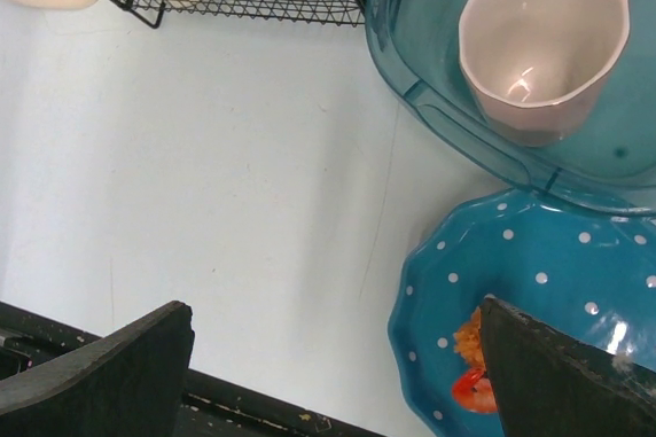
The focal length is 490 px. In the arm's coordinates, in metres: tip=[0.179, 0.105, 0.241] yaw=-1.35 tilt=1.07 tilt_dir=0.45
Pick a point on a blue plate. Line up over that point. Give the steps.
Blue plate: pixel (594, 273)
Going straight down, the gripper lands at: (450, 315)
Offset right in the picture ≈ 0.094 m
Offset up in the picture ≈ 0.027 m
Picture right, in the arm's axes = (cos(yaw), sin(yaw)) = (cos(-1.35), sin(-1.35)) = (0.219, -0.976)
Picture up, in the arm's axes = (-sin(yaw), cos(yaw)) = (0.976, 0.219)
Move = offset right · picture right + offset up · picture up = 0.094 · (0.219, -0.976) + 0.027 · (0.976, 0.219) = (0.047, -0.086) m
Target = tip + move = (0.179, 0.105) + (0.047, -0.086) = (0.226, 0.019) m
Distance to move = √(0.047² + (-0.086)²) = 0.098 m
Lined up before the move (within 0.02 m)? 0.098 ≥ 0.02, so no
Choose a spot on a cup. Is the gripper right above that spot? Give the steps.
Cup: pixel (544, 26)
Going straight down, the gripper lands at: (450, 315)
Offset right in the picture ≈ 0.070 m
Offset up in the picture ≈ 0.177 m
Picture right, in the arm's axes = (cos(yaw), sin(yaw)) = (cos(-1.35), sin(-1.35)) = (0.219, -0.976)
Picture up, in the arm's axes = (-sin(yaw), cos(yaw)) = (0.976, 0.219)
Move = offset right · picture right + offset up · picture up = 0.070 · (0.219, -0.976) + 0.177 · (0.976, 0.219) = (0.188, -0.030) m
Target = tip + move = (0.179, 0.105) + (0.188, -0.030) = (0.367, 0.075) m
Distance to move = √(0.188² + (-0.030)²) = 0.190 m
Lined up (within 0.02 m)? 0.190 ≥ 0.02, so no
